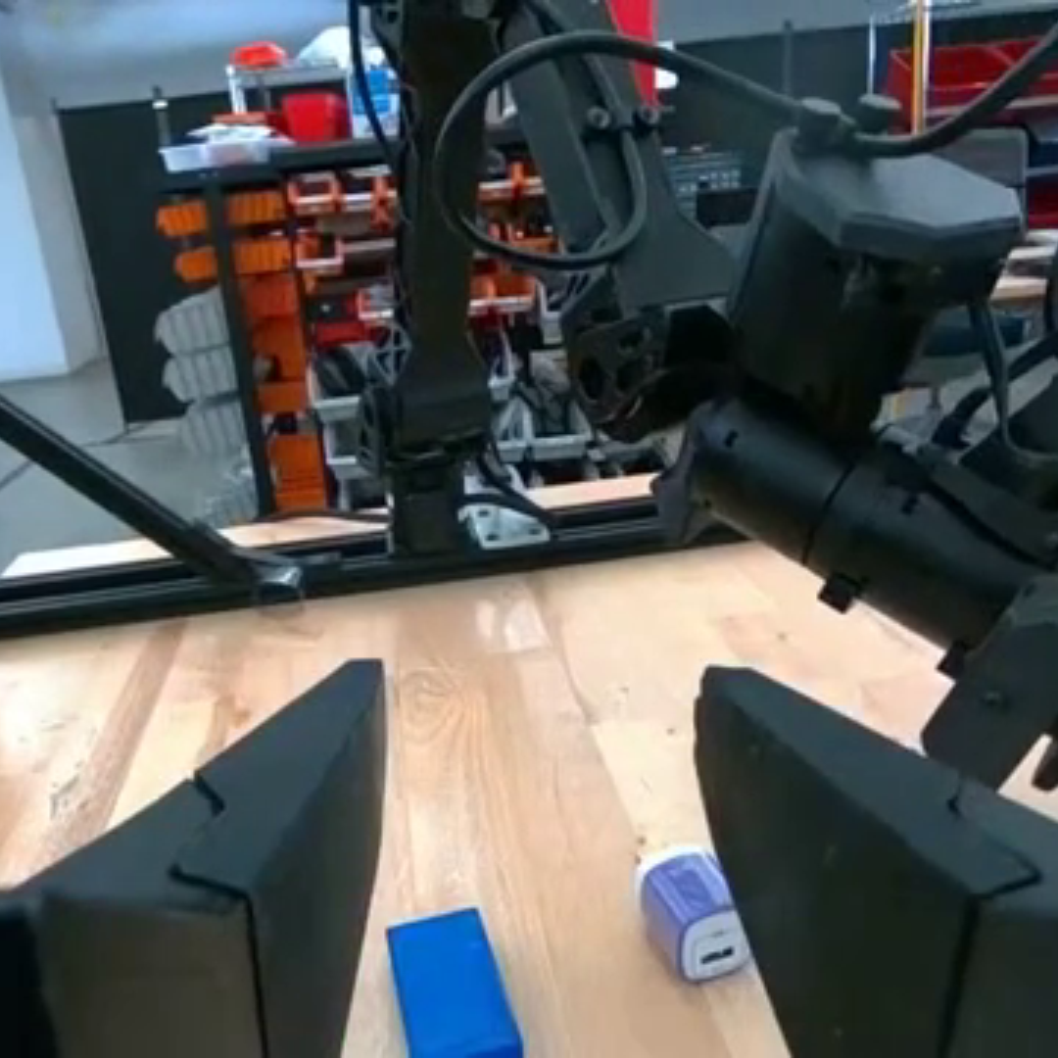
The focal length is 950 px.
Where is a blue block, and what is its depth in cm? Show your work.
Pixel: (456, 1012)
Opposite edges: (401, 1003), (502, 981)
Size in the image = sqrt((502 - 401)^2 + (1003 - 981)^2) = 103 px
Physical size: about 3.3 cm
Depth = focal length * physical size / size in the image = 950 * 3.3 / 103 = 30.4 cm
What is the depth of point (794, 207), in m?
0.265
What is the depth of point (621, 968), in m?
0.332
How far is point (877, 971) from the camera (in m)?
0.068
